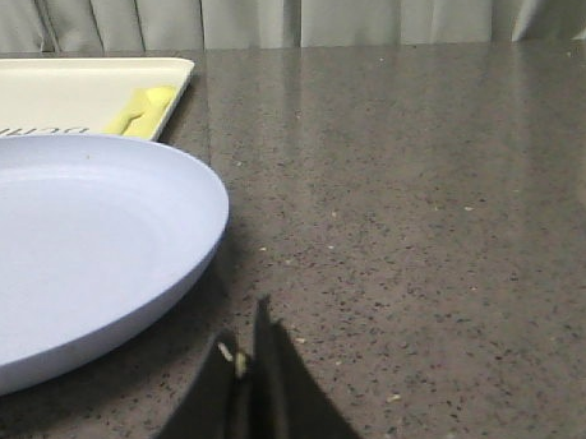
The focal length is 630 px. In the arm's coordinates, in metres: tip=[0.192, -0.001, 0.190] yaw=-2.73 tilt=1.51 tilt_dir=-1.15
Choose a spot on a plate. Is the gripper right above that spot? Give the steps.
Plate: at (0, 262)
Going straight down, the gripper lands: below the image
Gap right in the image ≈ -0.129 m
Gap up in the image ≈ 0.184 m
Image right, in the arm's axes = (cos(yaw), sin(yaw)) = (cos(-2.73), sin(-2.73)) = (-0.916, -0.400)
Image up, in the arm's axes = (-sin(yaw), cos(yaw)) = (0.400, -0.916)
Move = gap right × image right + gap up × image up = -0.129 × (-0.916, -0.400) + 0.184 × (0.400, -0.916) = (0.192, -0.117) m
Goal = tip + move = (0.192, -0.001) + (0.192, -0.117) = (0.384, -0.118) m
Length of the move = √(0.192² + (-0.117)²) = 0.225 m
Lined up (within 0.02 m)? 0.225 ≥ 0.02, so no
